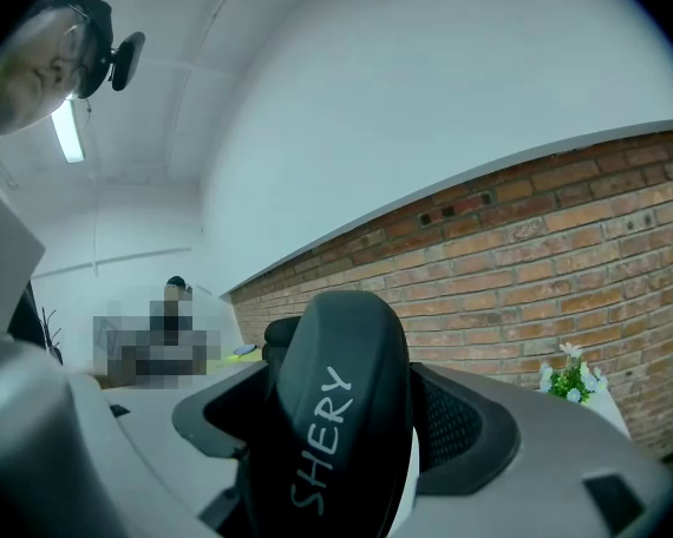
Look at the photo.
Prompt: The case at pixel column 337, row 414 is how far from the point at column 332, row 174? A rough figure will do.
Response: 0.65 m.

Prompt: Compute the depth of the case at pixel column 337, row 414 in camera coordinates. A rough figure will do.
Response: 0.06 m.

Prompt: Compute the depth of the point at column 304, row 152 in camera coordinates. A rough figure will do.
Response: 0.66 m.

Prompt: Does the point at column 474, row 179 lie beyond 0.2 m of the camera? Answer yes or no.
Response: Yes.

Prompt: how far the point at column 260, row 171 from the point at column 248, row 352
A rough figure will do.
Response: 1.57 m.

